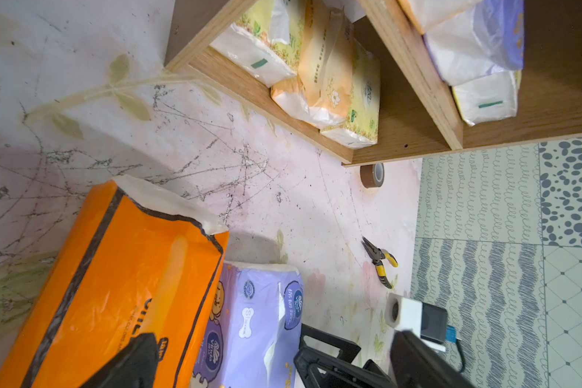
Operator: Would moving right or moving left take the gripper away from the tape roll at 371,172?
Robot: left
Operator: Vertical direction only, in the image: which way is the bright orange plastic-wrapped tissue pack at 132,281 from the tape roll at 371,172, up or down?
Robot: down
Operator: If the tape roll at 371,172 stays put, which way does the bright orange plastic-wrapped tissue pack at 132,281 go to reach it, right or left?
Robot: right
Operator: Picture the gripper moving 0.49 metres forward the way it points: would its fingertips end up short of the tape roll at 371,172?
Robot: No
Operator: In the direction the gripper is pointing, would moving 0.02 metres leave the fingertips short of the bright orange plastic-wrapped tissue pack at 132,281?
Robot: Yes
